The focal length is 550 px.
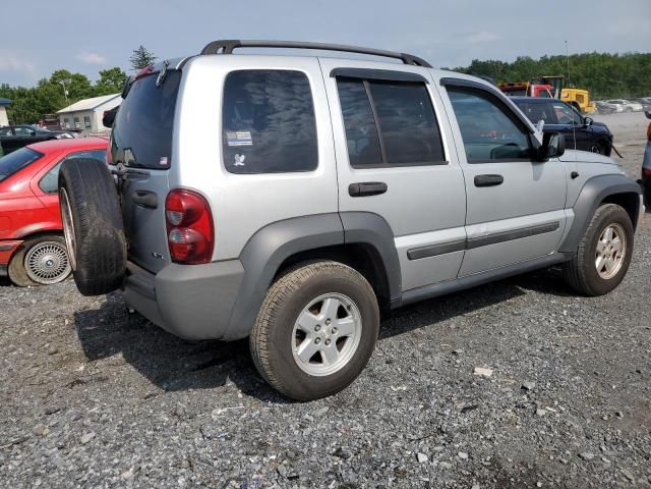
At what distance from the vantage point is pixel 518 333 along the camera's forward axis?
409cm

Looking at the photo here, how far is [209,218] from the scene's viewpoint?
274cm

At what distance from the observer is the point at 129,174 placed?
3.21 metres

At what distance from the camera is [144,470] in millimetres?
2637

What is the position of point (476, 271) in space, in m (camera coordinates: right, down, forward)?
(1.07, 0.19, 3.93)

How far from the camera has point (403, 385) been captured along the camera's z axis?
3373mm

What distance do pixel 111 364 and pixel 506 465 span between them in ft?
8.64

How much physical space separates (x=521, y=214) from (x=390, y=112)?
1.35 m

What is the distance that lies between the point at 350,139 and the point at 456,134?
88 cm

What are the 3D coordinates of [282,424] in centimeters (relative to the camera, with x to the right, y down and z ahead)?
(-24, 98, 300)

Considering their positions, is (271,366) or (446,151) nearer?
(271,366)

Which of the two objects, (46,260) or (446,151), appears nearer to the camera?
(446,151)

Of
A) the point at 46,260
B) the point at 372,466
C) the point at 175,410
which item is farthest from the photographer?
the point at 46,260

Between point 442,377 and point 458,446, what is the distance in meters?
0.72

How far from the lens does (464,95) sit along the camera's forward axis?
3902 mm

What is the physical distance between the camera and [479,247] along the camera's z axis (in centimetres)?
383

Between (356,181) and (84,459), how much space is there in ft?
6.62

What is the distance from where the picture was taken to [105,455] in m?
2.75

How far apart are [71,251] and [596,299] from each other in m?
4.15

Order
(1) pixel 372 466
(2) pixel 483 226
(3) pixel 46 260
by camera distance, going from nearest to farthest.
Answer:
(1) pixel 372 466 → (2) pixel 483 226 → (3) pixel 46 260

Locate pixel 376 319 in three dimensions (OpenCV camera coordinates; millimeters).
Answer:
(311, 452, 3340)

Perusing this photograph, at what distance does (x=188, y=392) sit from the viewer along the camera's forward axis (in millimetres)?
3371

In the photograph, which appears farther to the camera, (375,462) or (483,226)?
(483,226)
